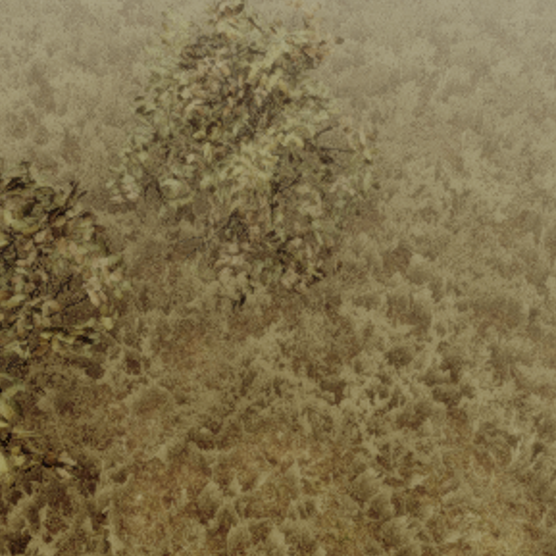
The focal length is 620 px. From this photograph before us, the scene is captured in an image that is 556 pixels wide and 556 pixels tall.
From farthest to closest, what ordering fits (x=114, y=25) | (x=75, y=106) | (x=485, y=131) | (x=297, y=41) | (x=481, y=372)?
1. (x=114, y=25)
2. (x=485, y=131)
3. (x=75, y=106)
4. (x=481, y=372)
5. (x=297, y=41)

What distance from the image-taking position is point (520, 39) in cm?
872

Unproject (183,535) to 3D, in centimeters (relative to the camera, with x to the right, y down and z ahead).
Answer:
(-69, 178, 471)

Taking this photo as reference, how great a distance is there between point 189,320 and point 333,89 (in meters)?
3.66

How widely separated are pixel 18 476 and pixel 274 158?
300cm

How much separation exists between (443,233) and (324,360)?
5.58ft

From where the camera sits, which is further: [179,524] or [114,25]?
[114,25]

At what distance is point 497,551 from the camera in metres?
4.99

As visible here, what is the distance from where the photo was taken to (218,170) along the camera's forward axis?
4.93 m

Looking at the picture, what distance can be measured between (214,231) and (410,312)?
2.01 meters

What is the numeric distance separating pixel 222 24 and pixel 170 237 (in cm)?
219

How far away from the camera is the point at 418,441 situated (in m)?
5.00

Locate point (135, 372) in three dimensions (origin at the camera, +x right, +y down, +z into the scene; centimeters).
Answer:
(-126, 78, 552)

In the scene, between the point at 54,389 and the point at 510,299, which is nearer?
the point at 54,389

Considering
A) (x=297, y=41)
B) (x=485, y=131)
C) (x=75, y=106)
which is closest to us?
(x=297, y=41)

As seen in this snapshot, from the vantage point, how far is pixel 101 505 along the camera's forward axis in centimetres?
472

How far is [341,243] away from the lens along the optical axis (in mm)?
6327

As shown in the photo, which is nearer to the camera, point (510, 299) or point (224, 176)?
point (224, 176)

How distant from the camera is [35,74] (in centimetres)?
778

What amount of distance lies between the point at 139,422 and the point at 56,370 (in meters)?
0.82

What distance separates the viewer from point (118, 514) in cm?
487

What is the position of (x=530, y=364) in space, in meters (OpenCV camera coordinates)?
(2.23, 0.71, 5.83)

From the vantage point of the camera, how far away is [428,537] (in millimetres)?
4828
